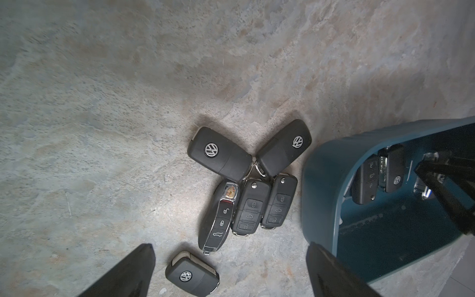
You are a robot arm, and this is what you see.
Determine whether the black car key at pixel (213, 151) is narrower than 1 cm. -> No.
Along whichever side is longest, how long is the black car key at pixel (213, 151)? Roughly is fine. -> Roughly 6 cm.
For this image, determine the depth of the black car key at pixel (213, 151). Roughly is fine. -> Roughly 15 cm.
